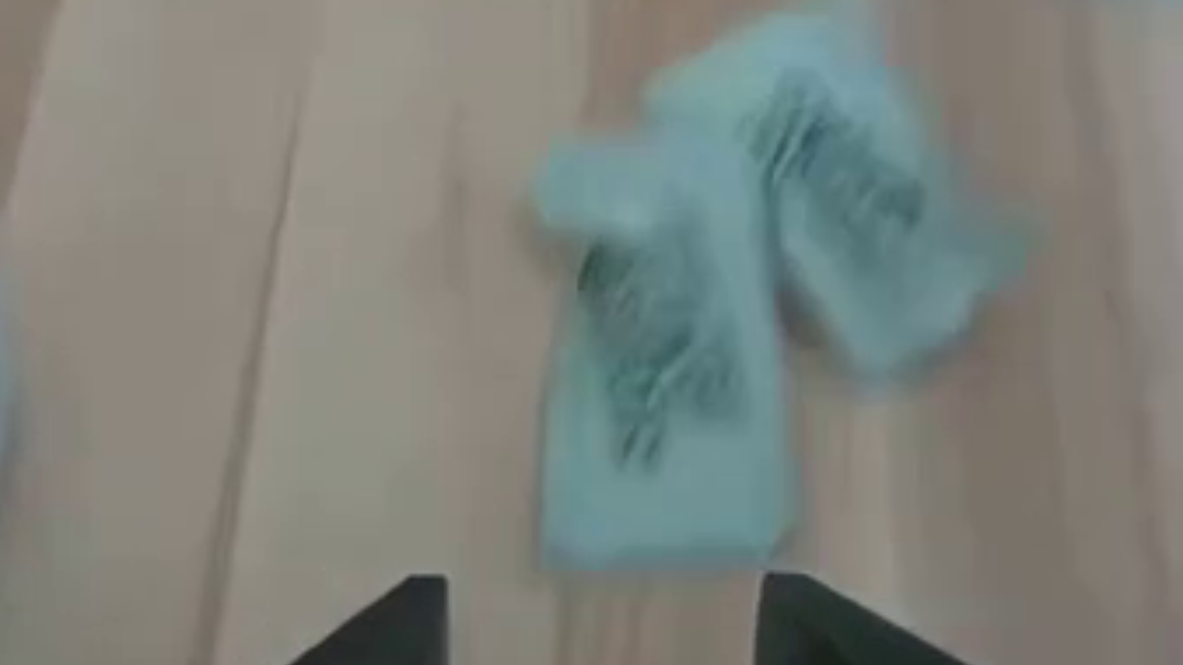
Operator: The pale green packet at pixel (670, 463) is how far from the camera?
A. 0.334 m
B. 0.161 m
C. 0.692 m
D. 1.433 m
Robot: B. 0.161 m
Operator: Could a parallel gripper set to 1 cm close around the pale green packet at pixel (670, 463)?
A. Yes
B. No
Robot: B. No
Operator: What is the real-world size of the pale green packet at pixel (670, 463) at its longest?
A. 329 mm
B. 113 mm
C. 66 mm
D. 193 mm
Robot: C. 66 mm
